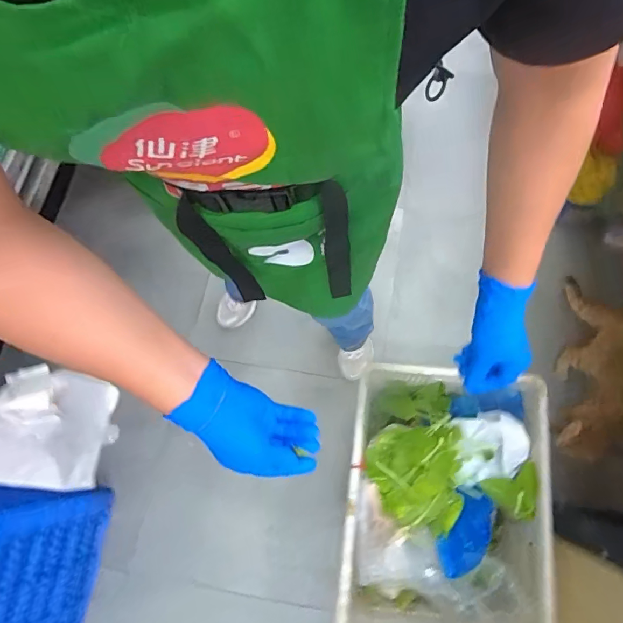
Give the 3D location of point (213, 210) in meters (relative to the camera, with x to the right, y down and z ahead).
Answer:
(-0.087, -0.093, 0.401)

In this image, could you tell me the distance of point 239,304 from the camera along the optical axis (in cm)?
123.5

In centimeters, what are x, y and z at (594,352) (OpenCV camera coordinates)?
(75.4, 11.1, 100.9)

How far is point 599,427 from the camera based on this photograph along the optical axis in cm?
96.0

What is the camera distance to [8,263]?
29.4cm

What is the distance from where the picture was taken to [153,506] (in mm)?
1210

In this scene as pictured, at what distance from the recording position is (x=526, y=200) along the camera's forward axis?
33.2 cm

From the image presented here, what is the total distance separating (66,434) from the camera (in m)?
0.787

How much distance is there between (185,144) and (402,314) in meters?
1.088

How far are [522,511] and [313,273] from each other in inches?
28.04

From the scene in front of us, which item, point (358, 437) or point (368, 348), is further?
point (368, 348)

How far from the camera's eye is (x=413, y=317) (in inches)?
48.35

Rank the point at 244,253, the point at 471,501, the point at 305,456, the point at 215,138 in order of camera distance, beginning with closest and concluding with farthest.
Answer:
the point at 215,138, the point at 305,456, the point at 244,253, the point at 471,501

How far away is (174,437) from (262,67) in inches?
46.25

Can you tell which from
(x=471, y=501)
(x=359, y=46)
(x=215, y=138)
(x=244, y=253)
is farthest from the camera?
(x=471, y=501)

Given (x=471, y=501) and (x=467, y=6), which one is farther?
(x=471, y=501)

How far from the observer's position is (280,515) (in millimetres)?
1156

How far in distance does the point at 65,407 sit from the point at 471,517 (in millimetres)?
824

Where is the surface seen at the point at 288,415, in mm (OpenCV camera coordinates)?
(-21, 113, 451)

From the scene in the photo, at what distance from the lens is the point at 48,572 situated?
0.992 metres

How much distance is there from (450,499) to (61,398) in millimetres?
784

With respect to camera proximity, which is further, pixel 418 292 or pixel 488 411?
pixel 418 292

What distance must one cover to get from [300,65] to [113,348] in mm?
250
